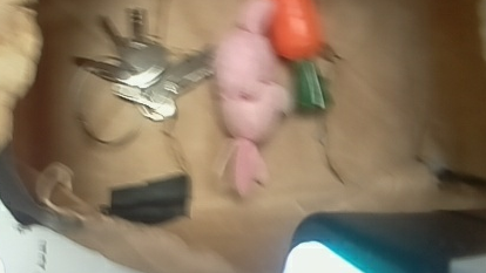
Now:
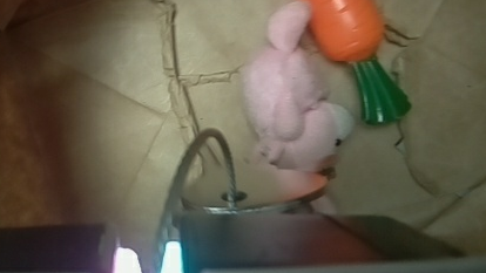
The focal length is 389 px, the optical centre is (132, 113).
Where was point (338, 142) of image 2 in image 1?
[283, 115]
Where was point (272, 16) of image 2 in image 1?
[250, 5]
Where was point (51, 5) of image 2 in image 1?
out of view
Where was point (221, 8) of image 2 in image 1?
[205, 2]
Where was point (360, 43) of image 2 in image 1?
[308, 46]
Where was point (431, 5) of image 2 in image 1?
[357, 37]
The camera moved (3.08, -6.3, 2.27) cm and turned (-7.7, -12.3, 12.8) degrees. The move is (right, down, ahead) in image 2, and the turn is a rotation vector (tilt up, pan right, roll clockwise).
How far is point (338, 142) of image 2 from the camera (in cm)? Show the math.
Match in image 1: (283, 115)
Lens distortion: small
With the camera's turn undone = (283, 115) rotated by (7.7, 12.3, -12.8) degrees = (382, 11)
Parallax in y = 11 - 142 = -131 px
Pixels from centre = 11 - 113 = -102 px
Depth = (focal length * move down - pixels from centre * move ahead) / parallax = (389 * (-6.3) - (-102) * 2.27) / (-131) = (-2450.7 - (-231.54)) / (-131) = -2219.16 / (-131) = 16.9 cm
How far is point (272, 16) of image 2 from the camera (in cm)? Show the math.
Match in image 1: (250, 5)
Lens distortion: small
With the camera's turn undone = (250, 5) rotated by (7.7, 12.3, -12.8) degrees = (320, -104)
Parallax in y = -104 - 16 = -120 px
Pixels from centre = -104 - 113 = -217 px
Depth = (focal length * move down - pixels from centre * move ahead) / parallax = (389 * (-6.3) - (-217) * 2.27) / (-120) = (-2450.7 - (-492.59)) / (-120) = -1958.11 / (-120) = 16.3 cm
